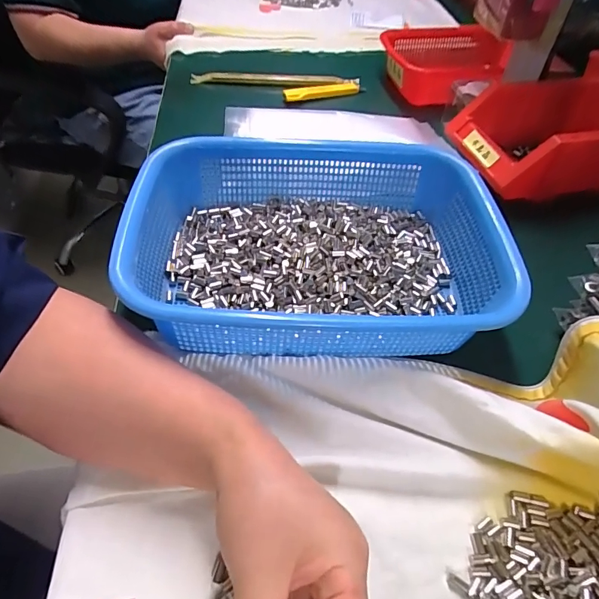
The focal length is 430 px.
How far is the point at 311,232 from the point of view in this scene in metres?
0.39

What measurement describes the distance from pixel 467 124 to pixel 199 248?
0.33 meters

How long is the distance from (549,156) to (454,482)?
1.040 feet

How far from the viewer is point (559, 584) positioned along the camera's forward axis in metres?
0.24

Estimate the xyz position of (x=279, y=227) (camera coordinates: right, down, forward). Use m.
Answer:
(-0.018, -0.065, 0.389)

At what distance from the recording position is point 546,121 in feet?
1.61

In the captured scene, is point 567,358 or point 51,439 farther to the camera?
point 567,358

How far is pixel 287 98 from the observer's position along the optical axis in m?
0.61

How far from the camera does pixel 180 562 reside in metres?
0.24

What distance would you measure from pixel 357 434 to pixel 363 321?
7.7 cm

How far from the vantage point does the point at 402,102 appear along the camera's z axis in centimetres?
62.1

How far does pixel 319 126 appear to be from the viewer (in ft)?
1.83

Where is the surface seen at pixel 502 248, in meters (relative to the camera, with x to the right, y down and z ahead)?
(0.149, -0.037, 0.317)

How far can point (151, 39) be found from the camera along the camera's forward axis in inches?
28.55

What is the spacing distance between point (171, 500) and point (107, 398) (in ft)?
0.25

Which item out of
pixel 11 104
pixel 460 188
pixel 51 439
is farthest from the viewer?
pixel 11 104

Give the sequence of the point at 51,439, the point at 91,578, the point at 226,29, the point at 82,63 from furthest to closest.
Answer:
the point at 82,63 → the point at 226,29 → the point at 51,439 → the point at 91,578

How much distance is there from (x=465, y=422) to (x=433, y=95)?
1.576ft

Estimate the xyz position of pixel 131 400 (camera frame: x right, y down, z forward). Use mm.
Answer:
(-94, 57, 242)

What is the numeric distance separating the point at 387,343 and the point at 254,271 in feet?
0.41

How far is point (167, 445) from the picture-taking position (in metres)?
0.24

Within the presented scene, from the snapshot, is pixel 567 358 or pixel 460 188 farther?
pixel 460 188

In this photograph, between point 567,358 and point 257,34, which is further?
point 257,34
